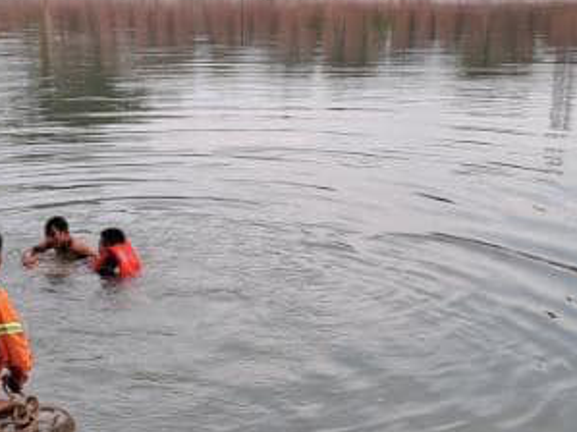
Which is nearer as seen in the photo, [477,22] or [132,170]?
[132,170]

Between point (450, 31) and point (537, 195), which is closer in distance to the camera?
point (537, 195)

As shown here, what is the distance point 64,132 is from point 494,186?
616 centimetres

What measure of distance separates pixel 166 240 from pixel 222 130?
224 inches

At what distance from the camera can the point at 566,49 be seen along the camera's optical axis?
84.2 feet

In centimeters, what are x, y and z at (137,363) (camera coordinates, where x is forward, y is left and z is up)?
(719, 96, -94)

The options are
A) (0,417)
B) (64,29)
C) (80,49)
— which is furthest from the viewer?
(64,29)

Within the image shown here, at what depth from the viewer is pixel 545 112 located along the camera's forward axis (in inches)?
665

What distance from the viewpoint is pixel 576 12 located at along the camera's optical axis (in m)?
36.9

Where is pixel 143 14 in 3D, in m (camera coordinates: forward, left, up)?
(39.94, 5.06, 7.02)

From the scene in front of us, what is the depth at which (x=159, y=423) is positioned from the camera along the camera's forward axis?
6.33 metres

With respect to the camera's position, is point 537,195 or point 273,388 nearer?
point 273,388

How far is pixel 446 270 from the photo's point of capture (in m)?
9.12

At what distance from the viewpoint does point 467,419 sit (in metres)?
6.47

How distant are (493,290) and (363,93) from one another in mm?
10921

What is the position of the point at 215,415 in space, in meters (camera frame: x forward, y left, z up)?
(6.44, 0.42, -1.13)

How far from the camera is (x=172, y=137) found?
14.9 meters

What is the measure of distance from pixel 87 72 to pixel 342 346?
52.9ft

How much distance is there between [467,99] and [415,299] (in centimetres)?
1049

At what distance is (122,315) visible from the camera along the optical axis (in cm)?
808

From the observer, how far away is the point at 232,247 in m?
9.79

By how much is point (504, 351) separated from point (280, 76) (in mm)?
14654

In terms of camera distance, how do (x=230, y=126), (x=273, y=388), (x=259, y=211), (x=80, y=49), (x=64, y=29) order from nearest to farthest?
(x=273, y=388), (x=259, y=211), (x=230, y=126), (x=80, y=49), (x=64, y=29)
